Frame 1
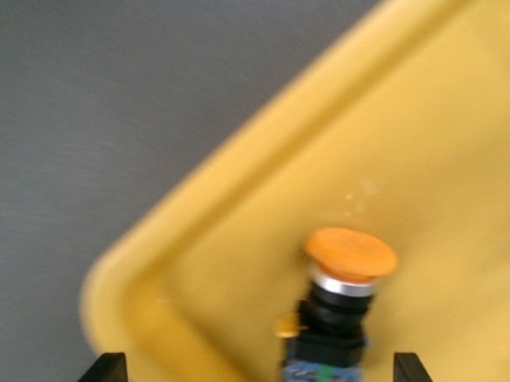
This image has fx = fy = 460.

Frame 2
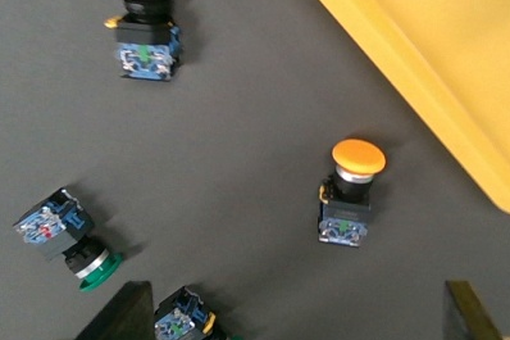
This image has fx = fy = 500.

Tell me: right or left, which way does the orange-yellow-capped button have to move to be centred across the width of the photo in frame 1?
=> left
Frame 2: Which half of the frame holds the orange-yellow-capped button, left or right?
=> right
